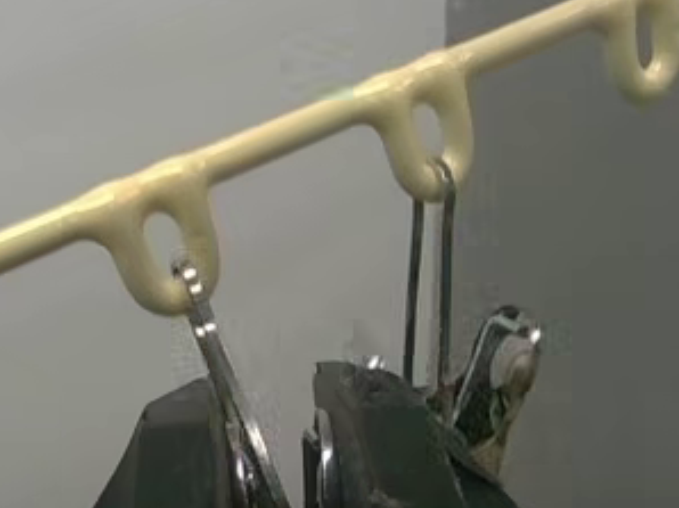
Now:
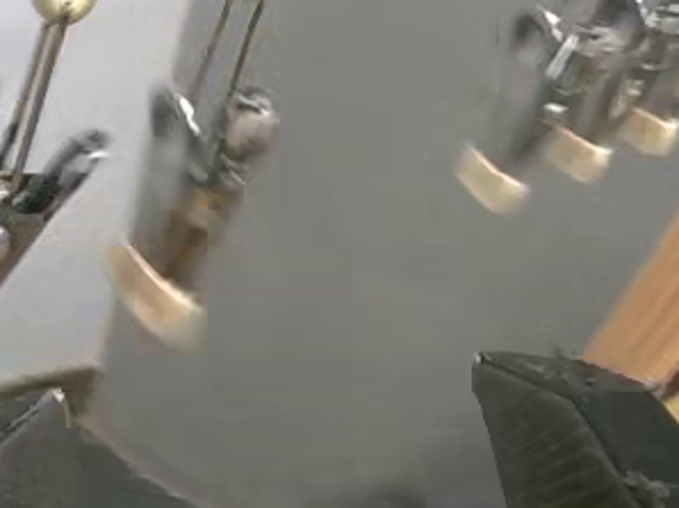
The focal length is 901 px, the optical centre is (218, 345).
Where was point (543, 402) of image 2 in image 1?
on the gripper
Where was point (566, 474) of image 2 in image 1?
on the gripper
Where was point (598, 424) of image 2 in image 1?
on the gripper
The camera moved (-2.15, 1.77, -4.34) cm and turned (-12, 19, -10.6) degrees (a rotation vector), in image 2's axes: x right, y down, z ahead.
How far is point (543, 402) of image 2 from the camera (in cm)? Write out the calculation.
Match in image 1: it moves with the camera, so can't triangulate
Estimated depth ≈ 8.7 cm
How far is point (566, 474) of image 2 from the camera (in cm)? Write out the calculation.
Match in image 1: it moves with the camera, so can't triangulate
Estimated depth ≈ 8.2 cm
